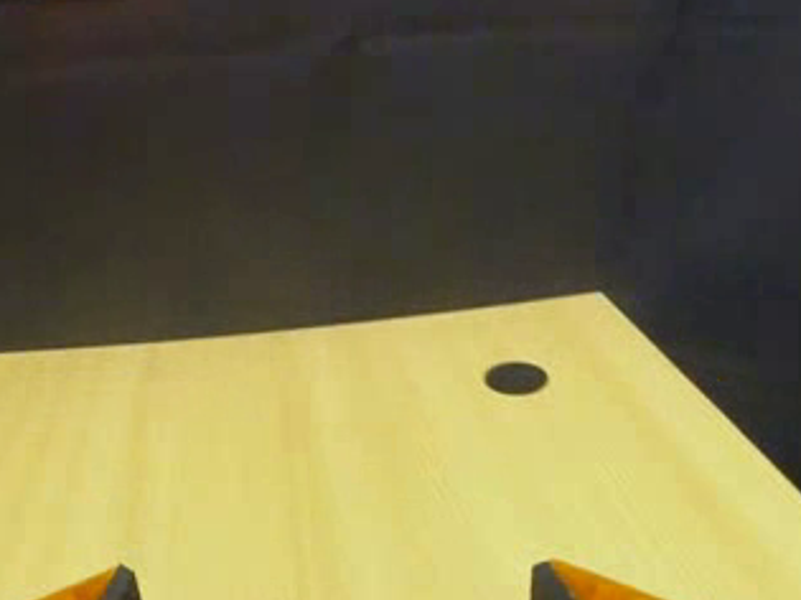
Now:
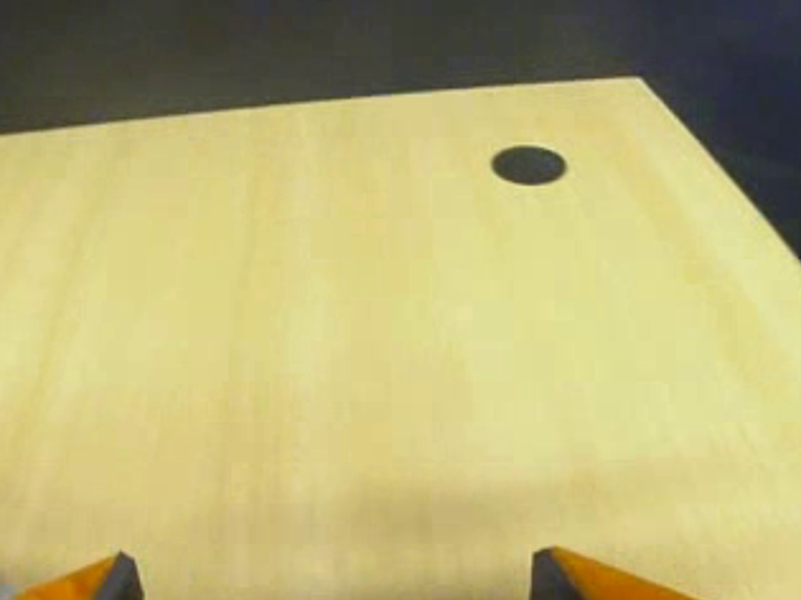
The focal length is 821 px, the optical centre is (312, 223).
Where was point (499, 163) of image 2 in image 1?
[491, 377]
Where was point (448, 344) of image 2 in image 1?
[474, 530]
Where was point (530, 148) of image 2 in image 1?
[516, 364]
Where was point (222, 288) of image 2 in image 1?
[274, 492]
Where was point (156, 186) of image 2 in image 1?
[195, 402]
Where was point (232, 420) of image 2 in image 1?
[304, 599]
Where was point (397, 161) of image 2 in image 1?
[401, 377]
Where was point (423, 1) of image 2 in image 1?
[420, 236]
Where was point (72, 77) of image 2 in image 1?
[108, 299]
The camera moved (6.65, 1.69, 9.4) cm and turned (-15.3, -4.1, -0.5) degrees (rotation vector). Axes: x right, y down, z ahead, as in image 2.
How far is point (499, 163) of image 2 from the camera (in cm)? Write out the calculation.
Same point in image 1: (491, 377)
Lens distortion: too large to triangulate
Depth by eye ≈ 57.7 cm
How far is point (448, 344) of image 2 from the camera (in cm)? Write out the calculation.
Same point in image 1: (474, 530)
Lens distortion: too large to triangulate
Depth by eye ≈ 42.3 cm
